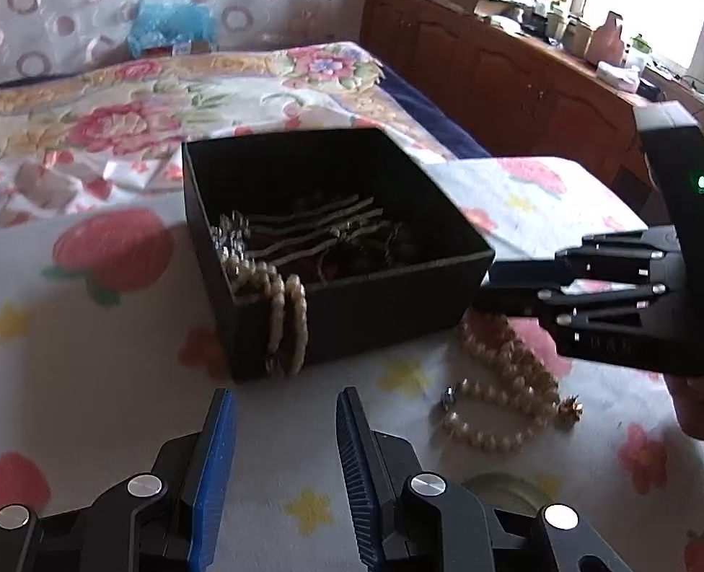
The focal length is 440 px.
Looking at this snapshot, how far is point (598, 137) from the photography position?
1191 millimetres

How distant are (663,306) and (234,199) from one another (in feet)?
0.78

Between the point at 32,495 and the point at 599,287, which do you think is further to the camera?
the point at 599,287

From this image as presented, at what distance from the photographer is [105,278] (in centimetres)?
21.8

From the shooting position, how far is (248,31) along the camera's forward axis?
1762 mm

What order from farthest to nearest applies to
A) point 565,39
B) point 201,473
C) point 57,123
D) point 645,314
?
point 565,39 → point 57,123 → point 645,314 → point 201,473

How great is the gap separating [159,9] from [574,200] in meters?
1.87

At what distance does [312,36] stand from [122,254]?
207.7 cm

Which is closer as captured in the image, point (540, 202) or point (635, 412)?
point (635, 412)

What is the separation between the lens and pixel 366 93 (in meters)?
1.17

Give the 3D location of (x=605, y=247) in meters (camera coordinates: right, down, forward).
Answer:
(0.155, -0.023, 0.238)

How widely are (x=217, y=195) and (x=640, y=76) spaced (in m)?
1.65

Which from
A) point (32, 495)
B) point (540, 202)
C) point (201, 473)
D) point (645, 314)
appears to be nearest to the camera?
point (201, 473)

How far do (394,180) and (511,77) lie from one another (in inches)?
56.94

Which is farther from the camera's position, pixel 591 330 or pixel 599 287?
pixel 599 287

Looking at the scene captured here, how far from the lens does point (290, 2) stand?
1742 mm

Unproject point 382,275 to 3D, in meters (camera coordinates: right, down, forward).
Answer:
(0.012, -0.004, 0.177)

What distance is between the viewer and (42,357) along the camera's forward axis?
0.575 ft

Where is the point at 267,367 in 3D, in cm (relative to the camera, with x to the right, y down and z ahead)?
(-3.5, 3.4, 18.2)

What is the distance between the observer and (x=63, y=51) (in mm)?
1390

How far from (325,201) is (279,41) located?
195.4 centimetres

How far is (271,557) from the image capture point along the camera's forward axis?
0.468 ft

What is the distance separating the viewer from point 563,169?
17.27 inches
